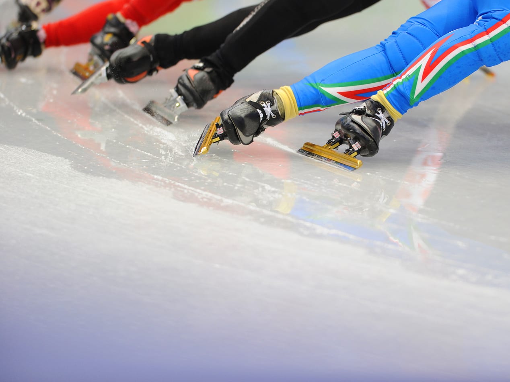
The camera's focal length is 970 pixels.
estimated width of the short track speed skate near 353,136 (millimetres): 113
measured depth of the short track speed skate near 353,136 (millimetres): 2173
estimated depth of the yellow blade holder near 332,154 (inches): 88.6
